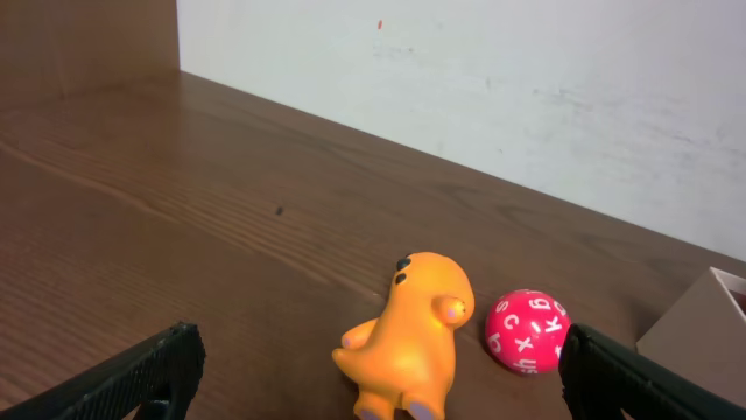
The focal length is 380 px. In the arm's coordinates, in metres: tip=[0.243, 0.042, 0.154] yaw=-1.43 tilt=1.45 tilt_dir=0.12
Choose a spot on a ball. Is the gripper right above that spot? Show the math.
Ball: at (527, 330)
Where the gripper would land: below the image
Offset right in the image ≈ 0.143 m
Offset up in the image ≈ 0.125 m
Image right, in the arm's axes = (cos(yaw), sin(yaw)) = (cos(-1.43), sin(-1.43)) = (0.140, -0.990)
Image up, in the arm's axes = (-sin(yaw), cos(yaw)) = (0.990, 0.140)
Move = offset right × image right + offset up × image up = 0.143 × (0.140, -0.990) + 0.125 × (0.990, 0.140) = (0.144, -0.124) m
Target = tip + move = (0.243, 0.042) + (0.144, -0.124) = (0.387, -0.082) m
Length of the move = √(0.144² + (-0.124)²) = 0.190 m
Lined up (within 0.02 m)? 0.190 ≥ 0.02, so no
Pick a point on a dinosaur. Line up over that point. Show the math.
Dinosaur: at (415, 338)
Where the gripper would land: below the image
Offset right in the image ≈ 0.049 m
Offset up in the image ≈ 0.089 m
Image right, in the arm's axes = (cos(yaw), sin(yaw)) = (cos(-1.43), sin(-1.43)) = (0.140, -0.990)
Image up, in the arm's axes = (-sin(yaw), cos(yaw)) = (0.990, 0.140)
Move = offset right × image right + offset up × image up = 0.049 × (0.140, -0.990) + 0.089 × (0.990, 0.140) = (0.095, -0.036) m
Target = tip + move = (0.243, 0.042) + (0.095, -0.036) = (0.338, 0.006) m
Length of the move = √(0.095² + (-0.036)²) = 0.102 m
Lined up before moving (within 0.02 m)? 0.102 ≥ 0.02, so no
